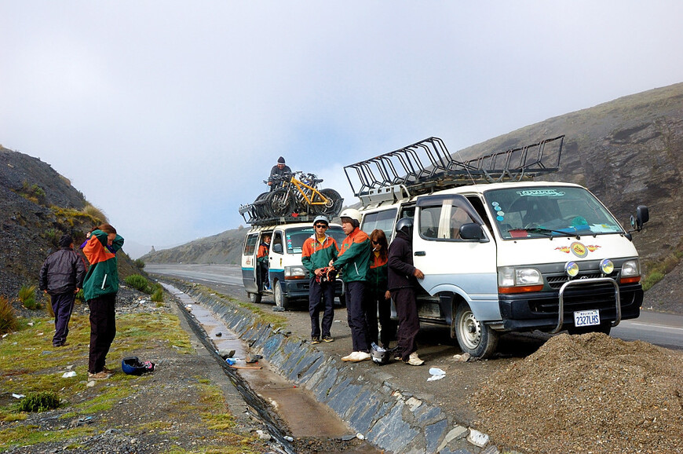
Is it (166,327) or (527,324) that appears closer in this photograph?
(527,324)

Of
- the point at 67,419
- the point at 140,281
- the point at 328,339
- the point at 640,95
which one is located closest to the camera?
the point at 67,419

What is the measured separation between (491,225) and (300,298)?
887 cm

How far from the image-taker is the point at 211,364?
884 centimetres

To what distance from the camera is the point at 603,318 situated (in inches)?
251

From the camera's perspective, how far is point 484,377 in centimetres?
622

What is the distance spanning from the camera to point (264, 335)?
42.3 ft

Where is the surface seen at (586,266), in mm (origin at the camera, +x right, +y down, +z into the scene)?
(2735, 442, 6309)

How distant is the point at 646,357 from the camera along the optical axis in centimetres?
549

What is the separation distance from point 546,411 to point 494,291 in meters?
1.89

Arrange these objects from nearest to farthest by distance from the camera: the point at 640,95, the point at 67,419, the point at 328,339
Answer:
the point at 67,419 < the point at 328,339 < the point at 640,95

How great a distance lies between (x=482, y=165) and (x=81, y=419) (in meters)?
6.99

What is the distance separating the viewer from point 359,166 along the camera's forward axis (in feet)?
35.3

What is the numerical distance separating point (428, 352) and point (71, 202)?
105ft

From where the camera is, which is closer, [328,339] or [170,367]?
[170,367]

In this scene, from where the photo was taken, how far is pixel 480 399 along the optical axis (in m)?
5.42

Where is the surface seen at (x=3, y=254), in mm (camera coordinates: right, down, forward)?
(-10986, 906, 18391)

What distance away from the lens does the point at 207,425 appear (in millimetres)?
5434

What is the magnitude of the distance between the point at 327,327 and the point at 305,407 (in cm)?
221

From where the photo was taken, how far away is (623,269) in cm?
648

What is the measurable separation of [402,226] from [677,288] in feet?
46.1

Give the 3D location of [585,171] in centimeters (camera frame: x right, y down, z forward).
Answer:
(1663, -378, 3859)

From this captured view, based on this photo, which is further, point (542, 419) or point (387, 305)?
point (387, 305)
